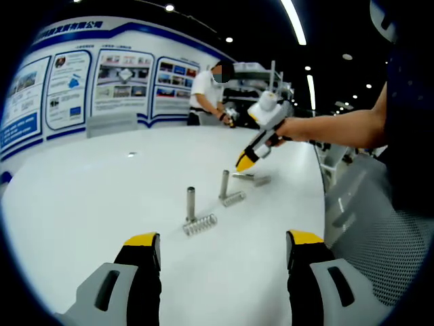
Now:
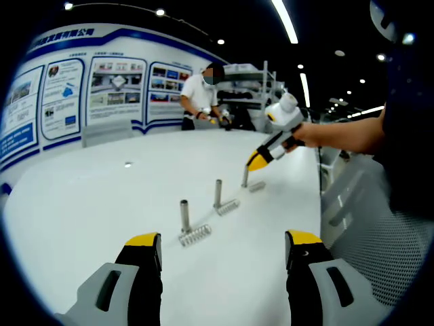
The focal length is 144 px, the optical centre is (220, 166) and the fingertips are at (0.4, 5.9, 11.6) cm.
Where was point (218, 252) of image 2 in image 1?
[222, 243]
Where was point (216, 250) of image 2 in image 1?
[221, 240]
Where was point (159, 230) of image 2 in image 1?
[158, 228]
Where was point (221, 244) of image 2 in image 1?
[224, 236]
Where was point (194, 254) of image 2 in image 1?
[199, 244]
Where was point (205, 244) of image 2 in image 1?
[209, 234]
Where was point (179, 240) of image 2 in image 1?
[183, 229]
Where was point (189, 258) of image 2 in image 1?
[193, 248]
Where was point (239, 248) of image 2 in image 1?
[244, 239]
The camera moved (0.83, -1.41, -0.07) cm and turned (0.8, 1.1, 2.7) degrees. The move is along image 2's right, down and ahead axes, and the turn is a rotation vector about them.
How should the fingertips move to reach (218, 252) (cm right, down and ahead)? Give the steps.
Match in image 1: (222, 243)
Lens distortion: too large to triangulate
Estimated depth ≈ 17.6 cm
Right of the camera ≈ -0.4 cm
Down from the camera ≈ 12.1 cm
From the fingertips = (right, down, depth) - fingertips = (-0.4, 12.1, 17.6) - (0.4, 5.9, 11.6) = (-0.8, 6.2, 6.0) cm
Would closing now pinch that exact spot? no
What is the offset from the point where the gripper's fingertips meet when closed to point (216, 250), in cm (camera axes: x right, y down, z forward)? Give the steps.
Match in image 1: (221, 240)
Lens distortion: too large to triangulate
Estimated depth ≈ 18.1 cm
Right of the camera ≈ -0.6 cm
Down from the camera ≈ 12.0 cm
From the fingertips = (right, down, depth) - fingertips = (-0.6, 12.0, 18.1) - (0.4, 5.9, 11.6) = (-1.0, 6.1, 6.5) cm
Would closing now pinch that exact spot? no
